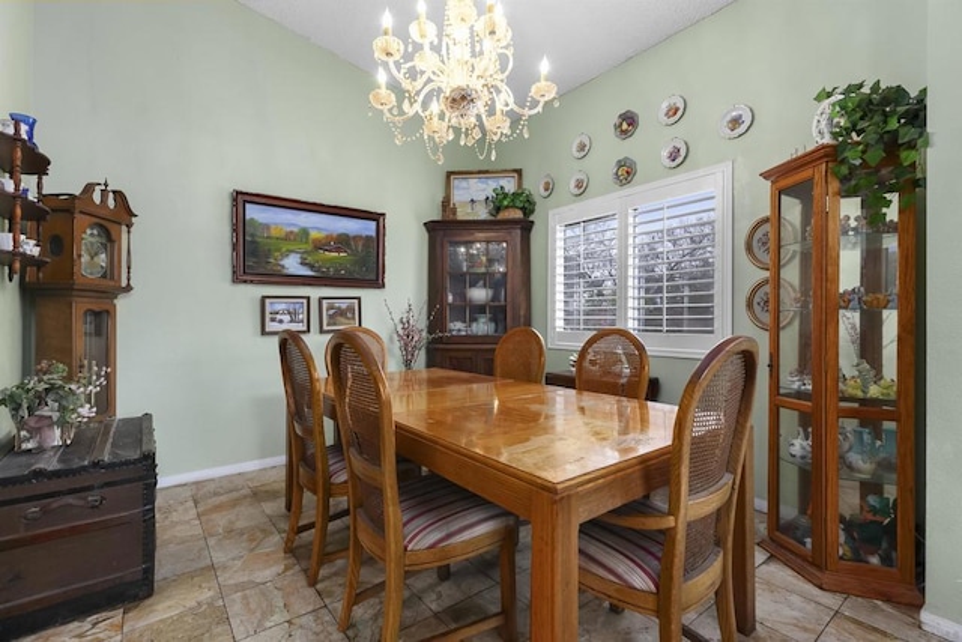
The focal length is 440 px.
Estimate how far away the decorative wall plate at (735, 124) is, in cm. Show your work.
Edges: (737, 104), (737, 138)
True size ≈ 20.9 cm
Size in pixels = 138 - 104 = 34 px
Distance from the camera = focal length * true size / size in pixels = 440 * 20.9 / 34 = 270.5 cm
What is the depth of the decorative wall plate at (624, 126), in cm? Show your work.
Edges: (626, 110), (626, 139)
True size ≈ 22.0 cm
Size in pixels = 139 - 110 = 29 px
Distance from the camera = focal length * true size / size in pixels = 440 * 22.0 / 29 = 333.8 cm
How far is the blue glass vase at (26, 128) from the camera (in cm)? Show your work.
Edges: (11, 112), (34, 143)
True size ≈ 15.9 cm
Size in pixels = sqrt((34 - 11)^2 + (143 - 112)^2) = 39 px
Distance from the camera = focal length * true size / size in pixels = 440 * 15.9 / 39 = 179.4 cm
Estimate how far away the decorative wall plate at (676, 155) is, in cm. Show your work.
Edges: (674, 138), (674, 168)
True size ≈ 21.2 cm
Size in pixels = 168 - 138 = 30 px
Distance from the camera = focal length * true size / size in pixels = 440 * 21.2 / 30 = 310.9 cm
